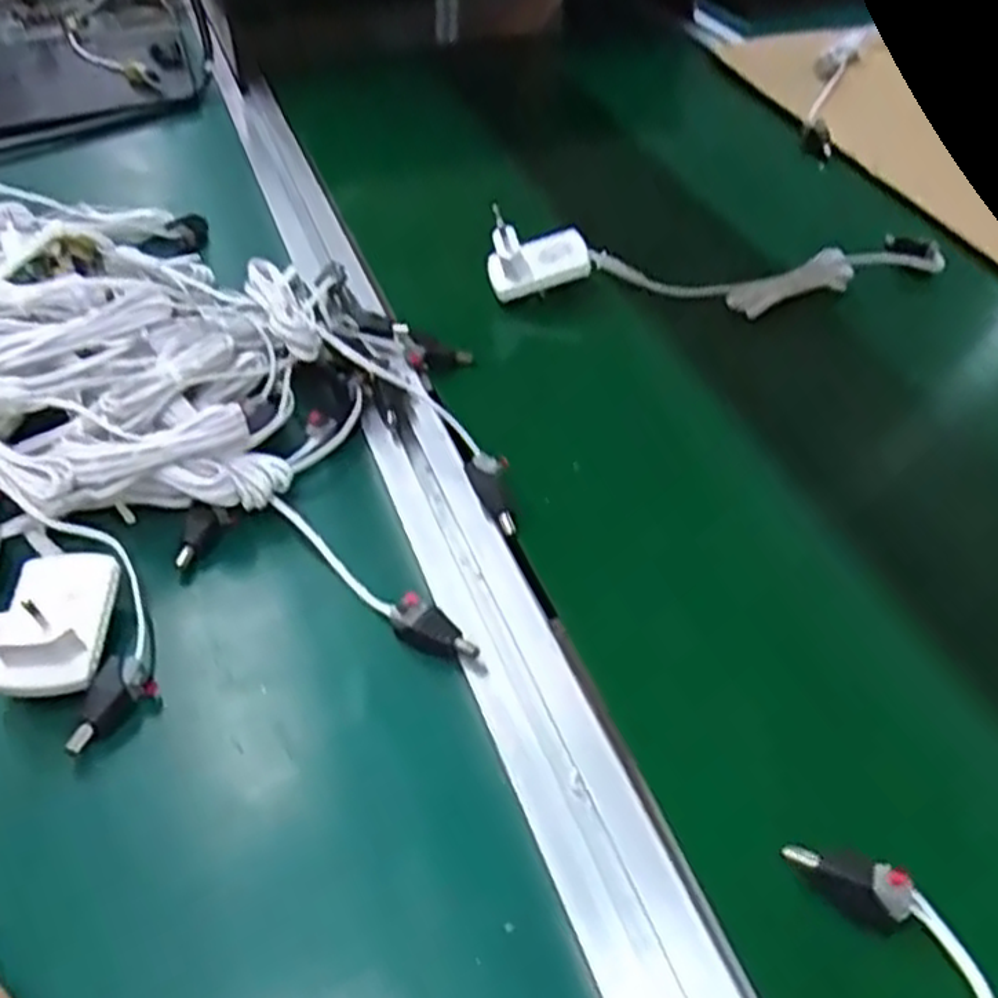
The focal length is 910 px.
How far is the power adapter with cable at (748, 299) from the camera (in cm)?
55.5
